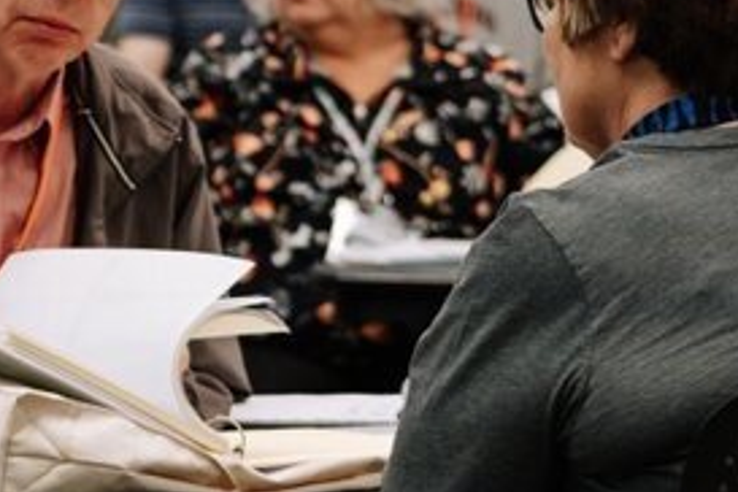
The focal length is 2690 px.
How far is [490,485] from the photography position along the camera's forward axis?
6.84ft

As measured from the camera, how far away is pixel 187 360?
2.70m

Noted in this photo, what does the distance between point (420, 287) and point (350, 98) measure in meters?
0.62

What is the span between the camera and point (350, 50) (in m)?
4.59

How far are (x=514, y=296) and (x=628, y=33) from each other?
28cm

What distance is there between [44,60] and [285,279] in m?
1.81

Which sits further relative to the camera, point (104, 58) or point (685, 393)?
point (104, 58)

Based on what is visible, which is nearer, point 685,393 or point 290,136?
point 685,393

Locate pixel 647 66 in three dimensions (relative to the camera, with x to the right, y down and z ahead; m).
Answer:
(0.23, -0.15, 2.23)

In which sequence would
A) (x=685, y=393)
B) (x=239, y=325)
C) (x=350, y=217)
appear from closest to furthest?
(x=685, y=393)
(x=239, y=325)
(x=350, y=217)

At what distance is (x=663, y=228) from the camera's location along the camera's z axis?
209cm

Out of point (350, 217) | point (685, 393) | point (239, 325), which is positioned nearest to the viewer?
point (685, 393)

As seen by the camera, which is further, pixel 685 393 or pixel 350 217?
pixel 350 217

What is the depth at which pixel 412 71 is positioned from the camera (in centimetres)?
454

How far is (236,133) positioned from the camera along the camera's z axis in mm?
4480

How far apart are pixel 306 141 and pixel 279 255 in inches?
7.9

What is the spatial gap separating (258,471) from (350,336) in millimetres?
1903

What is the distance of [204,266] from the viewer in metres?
2.41

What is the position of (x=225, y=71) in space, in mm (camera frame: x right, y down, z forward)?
(-241, -294, 4529)

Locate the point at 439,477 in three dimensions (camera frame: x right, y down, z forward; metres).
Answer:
(0.05, 0.18, 2.10)

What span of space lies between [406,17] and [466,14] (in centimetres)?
174

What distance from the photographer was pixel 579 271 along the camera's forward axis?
81.2 inches

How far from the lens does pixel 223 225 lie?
4429 mm
